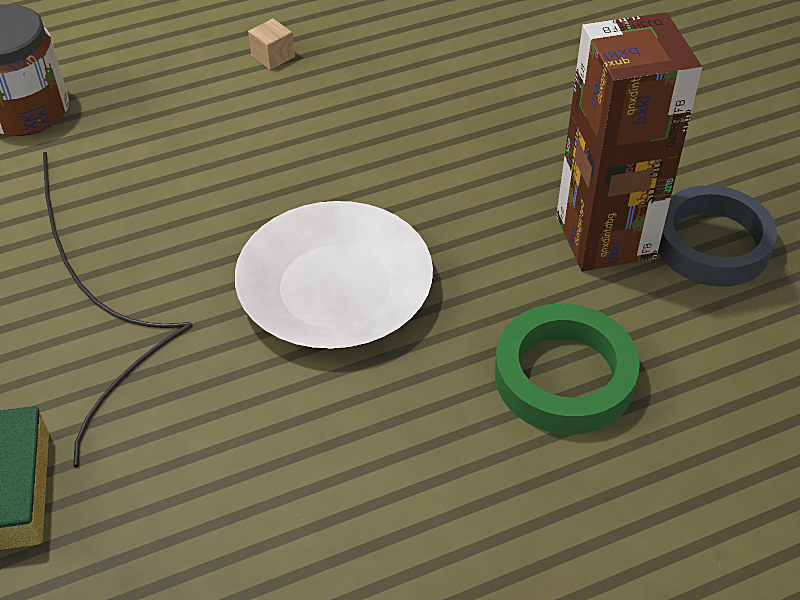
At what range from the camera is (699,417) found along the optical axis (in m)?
0.861

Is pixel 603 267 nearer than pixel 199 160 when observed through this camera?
Yes

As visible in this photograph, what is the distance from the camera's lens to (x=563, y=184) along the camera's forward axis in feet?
3.167

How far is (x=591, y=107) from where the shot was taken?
33.88 inches

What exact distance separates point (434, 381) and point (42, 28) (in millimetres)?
499

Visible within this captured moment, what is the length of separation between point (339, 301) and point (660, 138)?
290 millimetres

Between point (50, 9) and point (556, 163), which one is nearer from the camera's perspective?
point (556, 163)

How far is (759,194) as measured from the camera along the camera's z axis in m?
1.020

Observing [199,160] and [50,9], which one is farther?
[50,9]

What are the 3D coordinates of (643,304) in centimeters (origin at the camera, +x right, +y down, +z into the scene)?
(20.3, 0.4, 93.6)

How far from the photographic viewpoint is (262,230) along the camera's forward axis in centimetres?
96.4

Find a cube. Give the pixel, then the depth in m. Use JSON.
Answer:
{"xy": [271, 44], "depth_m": 1.123}

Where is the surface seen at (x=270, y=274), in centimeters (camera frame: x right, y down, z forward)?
(-11.0, -2.2, 95.0)

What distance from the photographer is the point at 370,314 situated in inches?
36.45

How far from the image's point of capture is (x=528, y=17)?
119.9cm

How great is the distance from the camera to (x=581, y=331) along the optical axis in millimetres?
900

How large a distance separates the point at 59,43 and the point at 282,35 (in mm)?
244

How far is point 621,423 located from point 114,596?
392 mm
